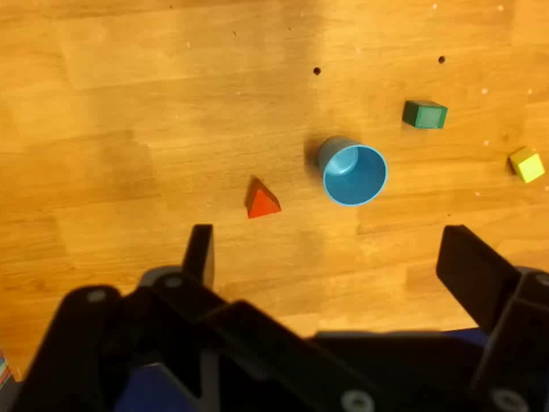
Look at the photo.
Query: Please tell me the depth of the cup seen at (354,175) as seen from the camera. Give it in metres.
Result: Approximately 0.581 metres.
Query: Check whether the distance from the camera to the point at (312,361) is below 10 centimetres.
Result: Yep.
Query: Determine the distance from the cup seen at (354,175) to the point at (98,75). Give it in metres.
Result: Approximately 0.357 metres.
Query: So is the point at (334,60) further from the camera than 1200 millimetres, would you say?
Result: Nope.
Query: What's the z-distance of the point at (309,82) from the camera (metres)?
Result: Approximately 0.543 metres.
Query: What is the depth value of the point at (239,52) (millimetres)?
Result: Approximately 520 millimetres.
